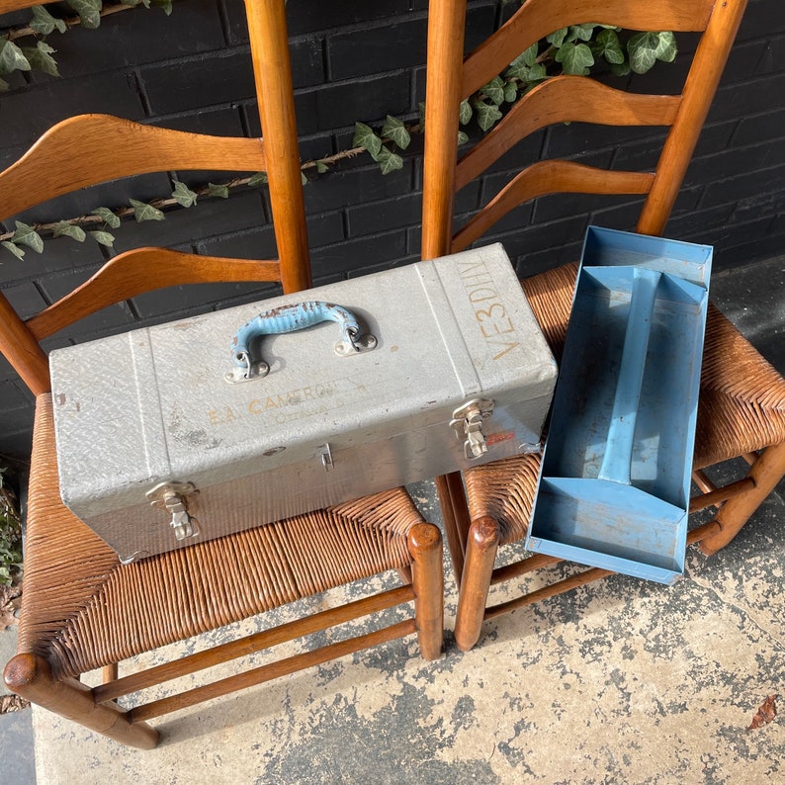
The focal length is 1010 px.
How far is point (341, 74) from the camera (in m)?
1.187
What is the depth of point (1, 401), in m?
1.443
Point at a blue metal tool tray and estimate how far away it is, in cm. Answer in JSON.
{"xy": [627, 407], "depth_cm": 109.7}
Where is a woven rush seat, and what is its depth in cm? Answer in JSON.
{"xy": [182, 578], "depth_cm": 106.7}
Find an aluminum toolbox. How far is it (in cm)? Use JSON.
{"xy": [304, 407], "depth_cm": 95.6}
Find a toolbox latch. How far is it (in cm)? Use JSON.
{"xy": [472, 426], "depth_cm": 99.9}
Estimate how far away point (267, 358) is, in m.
0.979
